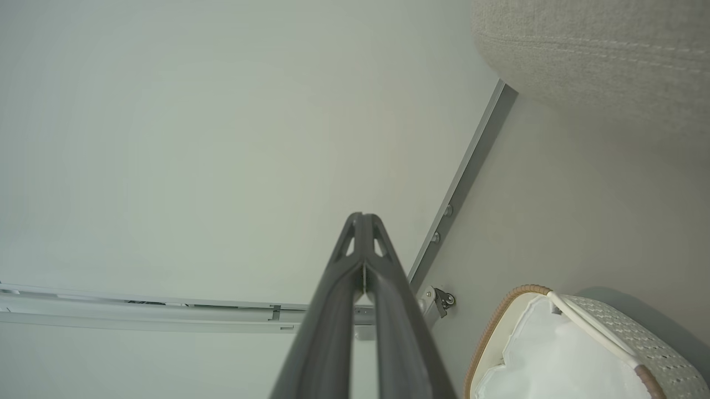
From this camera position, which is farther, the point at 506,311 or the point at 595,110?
the point at 506,311

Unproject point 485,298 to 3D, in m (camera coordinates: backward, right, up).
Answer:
(-0.644, 0.312, -0.237)

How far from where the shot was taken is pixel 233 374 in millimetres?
627

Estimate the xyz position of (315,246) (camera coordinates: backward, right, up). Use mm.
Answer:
(-760, -110, -133)

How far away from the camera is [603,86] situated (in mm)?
171

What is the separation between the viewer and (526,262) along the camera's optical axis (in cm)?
55.1

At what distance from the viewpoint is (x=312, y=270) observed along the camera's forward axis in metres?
0.803

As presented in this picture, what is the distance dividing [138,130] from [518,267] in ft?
2.704

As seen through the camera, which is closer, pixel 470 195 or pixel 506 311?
pixel 506 311

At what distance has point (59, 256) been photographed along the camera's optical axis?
632mm

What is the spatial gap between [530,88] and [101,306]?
3.307 ft

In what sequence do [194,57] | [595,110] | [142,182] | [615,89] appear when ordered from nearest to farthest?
[615,89], [595,110], [194,57], [142,182]

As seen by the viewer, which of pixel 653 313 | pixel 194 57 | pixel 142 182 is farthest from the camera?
pixel 142 182

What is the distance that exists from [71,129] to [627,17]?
0.784 meters

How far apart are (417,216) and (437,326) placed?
1.121 feet

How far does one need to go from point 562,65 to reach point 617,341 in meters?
0.281

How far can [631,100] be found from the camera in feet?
0.518

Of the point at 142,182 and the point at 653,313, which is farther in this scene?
the point at 142,182

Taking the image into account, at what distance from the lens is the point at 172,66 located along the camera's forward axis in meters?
0.485

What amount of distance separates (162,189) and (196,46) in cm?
31.5

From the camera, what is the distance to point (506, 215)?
617 millimetres

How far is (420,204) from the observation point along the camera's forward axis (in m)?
0.732

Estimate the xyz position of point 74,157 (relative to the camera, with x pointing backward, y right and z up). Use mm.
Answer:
(-525, -568, 85)
